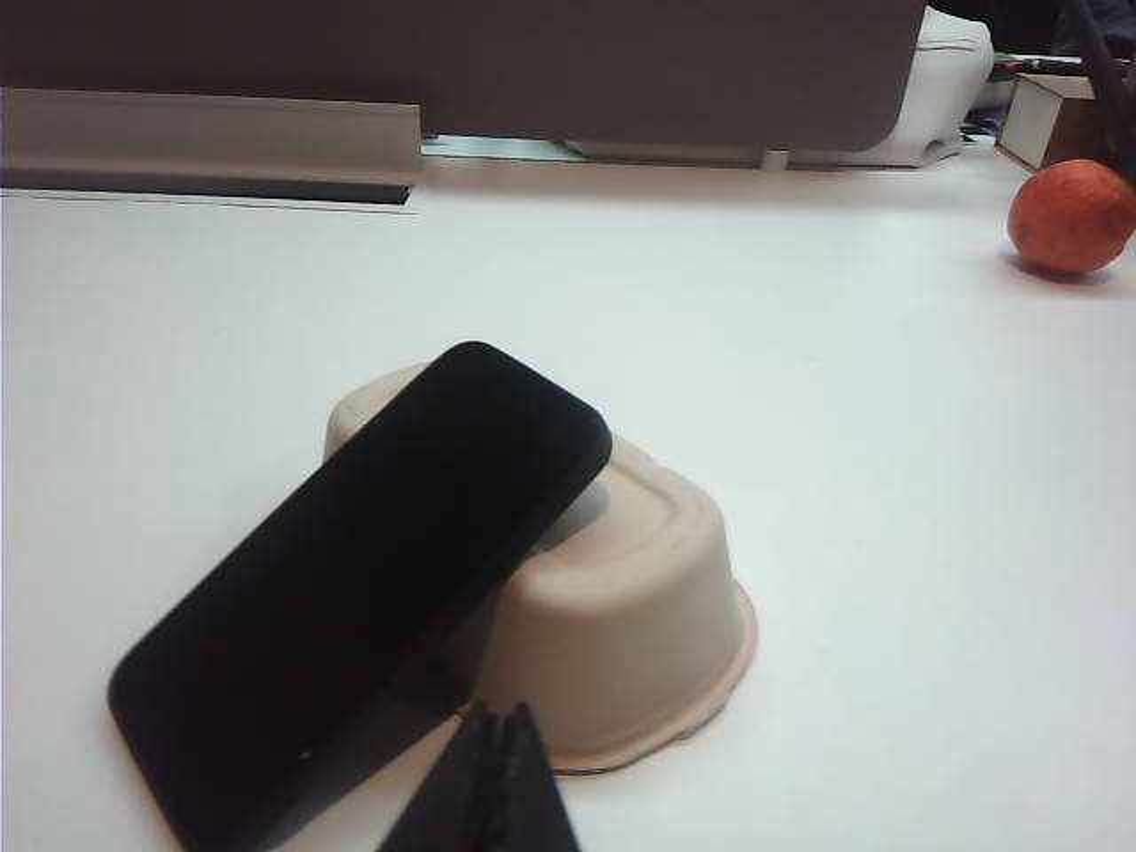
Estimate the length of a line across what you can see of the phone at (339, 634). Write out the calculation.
Actual span: about 16.2 cm
Edge pixels: (159, 808), (581, 402)
Apparent span = sqrt((581 - 159)^2 + (808 - 402)^2) = 586 px
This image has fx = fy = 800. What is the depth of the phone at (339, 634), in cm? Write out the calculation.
Depth = focal length * actual span / apparent span = 800 * 16.2 / 586 = 22.1 cm
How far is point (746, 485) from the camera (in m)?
0.358
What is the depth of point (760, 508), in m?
0.345
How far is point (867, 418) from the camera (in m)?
0.409
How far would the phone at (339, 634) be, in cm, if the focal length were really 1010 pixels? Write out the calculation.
Depth = focal length * actual span / apparent span = 1010 * 16.2 / 586 = 27.9 cm
